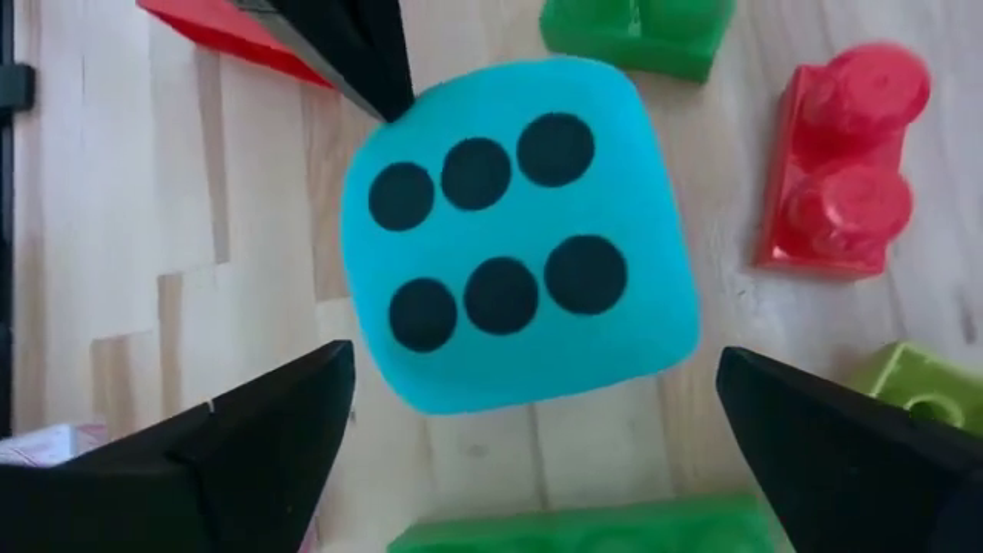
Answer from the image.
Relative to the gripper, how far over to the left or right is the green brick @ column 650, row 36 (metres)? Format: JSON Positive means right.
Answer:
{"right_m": 0.042}
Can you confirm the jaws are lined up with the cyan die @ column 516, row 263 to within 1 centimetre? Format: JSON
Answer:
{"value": false}
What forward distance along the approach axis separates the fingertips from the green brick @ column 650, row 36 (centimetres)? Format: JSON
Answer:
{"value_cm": 9.0}
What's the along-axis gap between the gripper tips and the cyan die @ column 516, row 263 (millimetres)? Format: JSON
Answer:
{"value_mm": 7}
